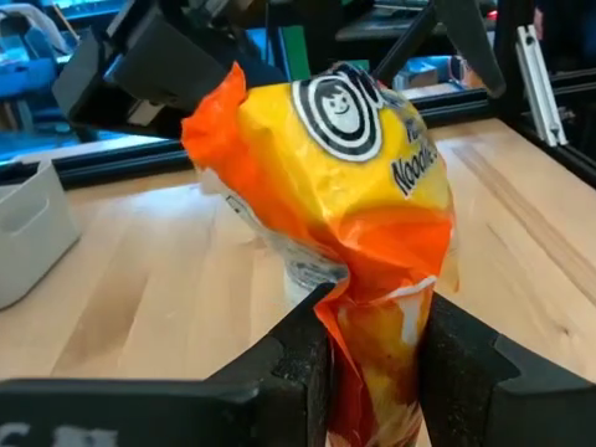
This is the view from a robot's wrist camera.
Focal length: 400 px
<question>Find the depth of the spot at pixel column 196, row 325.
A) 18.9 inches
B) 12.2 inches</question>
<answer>B</answer>
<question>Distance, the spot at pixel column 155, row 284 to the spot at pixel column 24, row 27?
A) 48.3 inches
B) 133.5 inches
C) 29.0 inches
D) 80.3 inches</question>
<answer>D</answer>
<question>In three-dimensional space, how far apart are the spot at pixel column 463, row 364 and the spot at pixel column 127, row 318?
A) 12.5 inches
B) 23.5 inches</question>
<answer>A</answer>
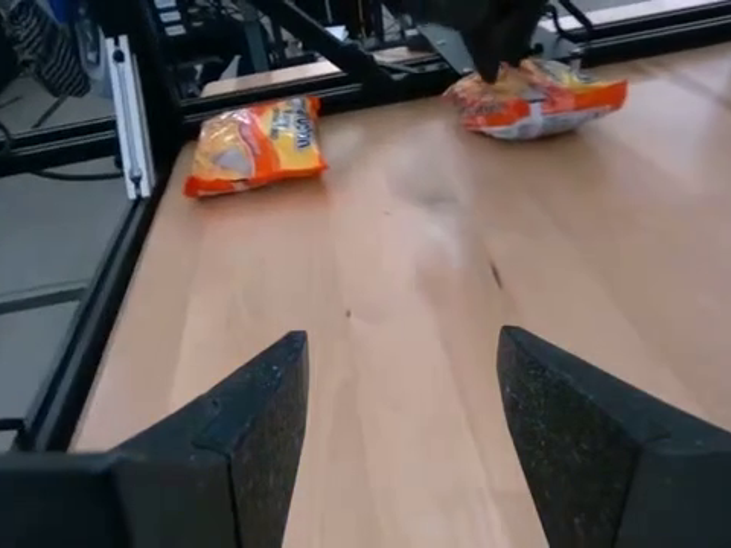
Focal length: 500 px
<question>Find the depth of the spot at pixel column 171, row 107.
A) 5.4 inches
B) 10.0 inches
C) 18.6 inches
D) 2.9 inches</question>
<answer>C</answer>
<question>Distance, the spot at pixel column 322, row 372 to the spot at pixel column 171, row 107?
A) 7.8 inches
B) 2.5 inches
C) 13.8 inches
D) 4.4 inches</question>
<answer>C</answer>
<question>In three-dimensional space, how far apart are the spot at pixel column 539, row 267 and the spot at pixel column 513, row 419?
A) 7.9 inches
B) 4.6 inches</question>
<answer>A</answer>
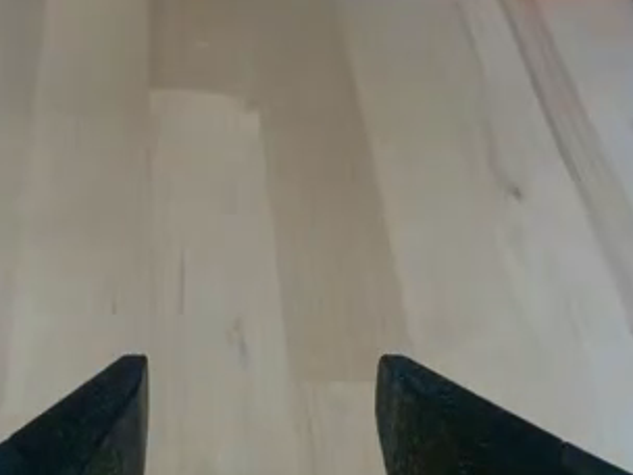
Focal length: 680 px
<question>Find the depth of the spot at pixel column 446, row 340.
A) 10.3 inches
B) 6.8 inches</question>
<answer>A</answer>
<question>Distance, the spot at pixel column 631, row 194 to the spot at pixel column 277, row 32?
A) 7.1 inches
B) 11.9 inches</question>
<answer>A</answer>
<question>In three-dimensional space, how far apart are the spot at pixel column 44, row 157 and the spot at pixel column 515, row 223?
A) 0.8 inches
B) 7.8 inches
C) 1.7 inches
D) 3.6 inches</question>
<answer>B</answer>
